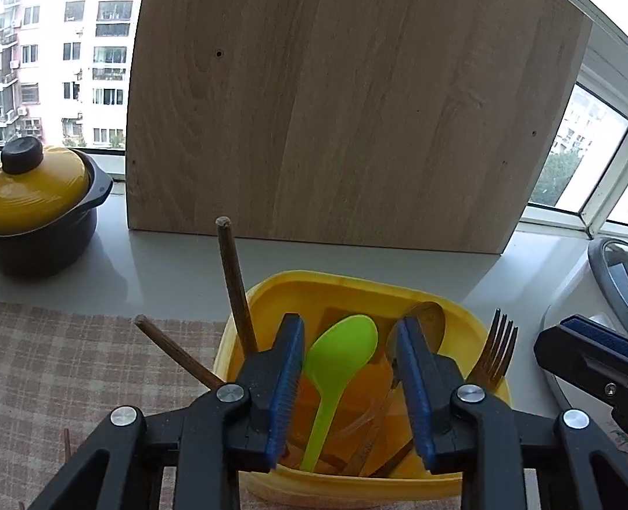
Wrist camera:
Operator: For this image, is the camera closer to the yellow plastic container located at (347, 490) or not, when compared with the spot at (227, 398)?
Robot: No.
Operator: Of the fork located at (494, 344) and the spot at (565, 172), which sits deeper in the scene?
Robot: The spot at (565, 172).
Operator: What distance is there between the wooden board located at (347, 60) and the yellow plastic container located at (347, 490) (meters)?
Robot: About 0.353 m apart.
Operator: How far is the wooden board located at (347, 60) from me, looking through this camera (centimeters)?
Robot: 32.2 cm from the camera.
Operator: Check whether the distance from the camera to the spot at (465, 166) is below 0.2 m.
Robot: No.
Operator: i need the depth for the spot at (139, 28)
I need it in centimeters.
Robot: Close to 26.5 cm.
